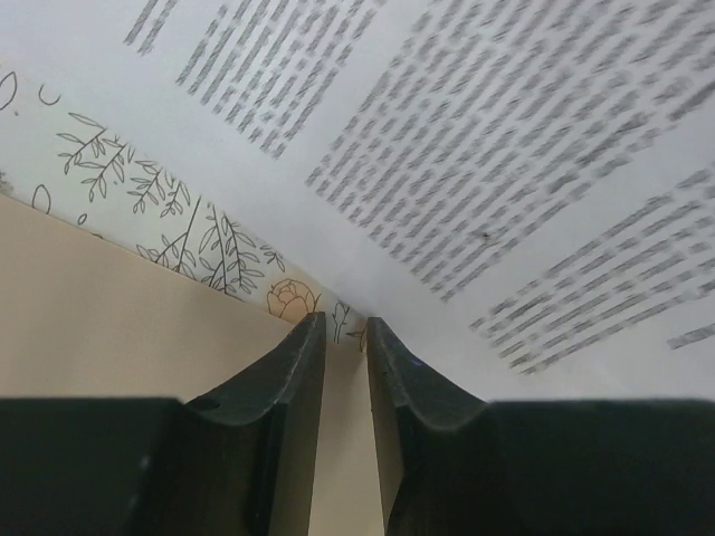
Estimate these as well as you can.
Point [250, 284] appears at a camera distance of 14.6 centimeters.
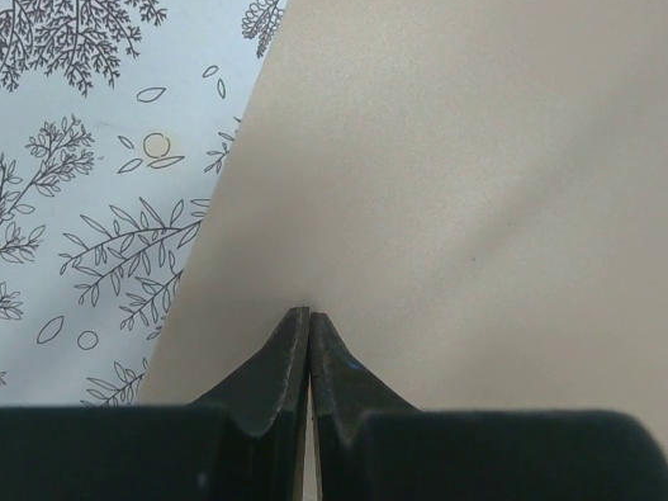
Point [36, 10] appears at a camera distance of 13.1 centimeters.
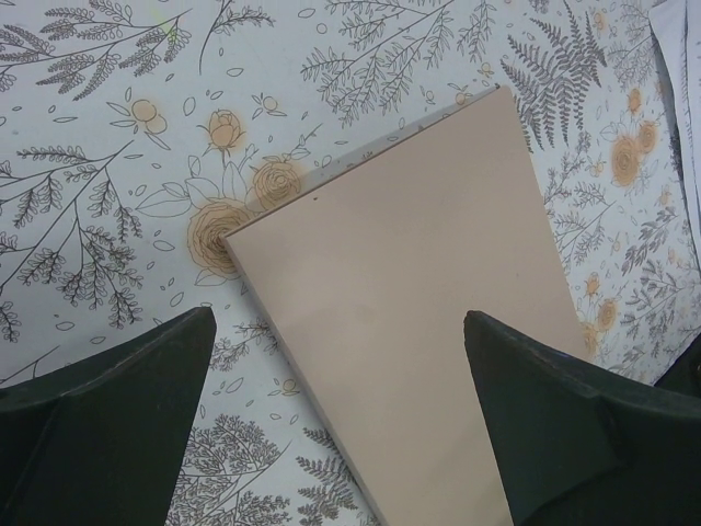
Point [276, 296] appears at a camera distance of 22.3 centimeters.
